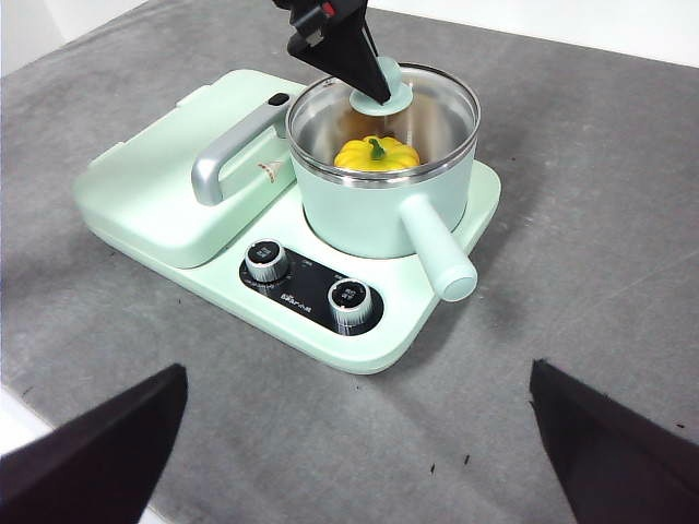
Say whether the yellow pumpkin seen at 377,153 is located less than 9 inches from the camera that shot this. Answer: no
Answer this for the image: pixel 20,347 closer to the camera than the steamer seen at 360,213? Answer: no
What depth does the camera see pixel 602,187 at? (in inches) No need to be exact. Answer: 21
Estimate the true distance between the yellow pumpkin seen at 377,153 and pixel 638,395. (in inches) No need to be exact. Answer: 11
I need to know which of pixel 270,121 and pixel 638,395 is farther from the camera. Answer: pixel 270,121
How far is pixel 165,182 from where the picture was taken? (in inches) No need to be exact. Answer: 18
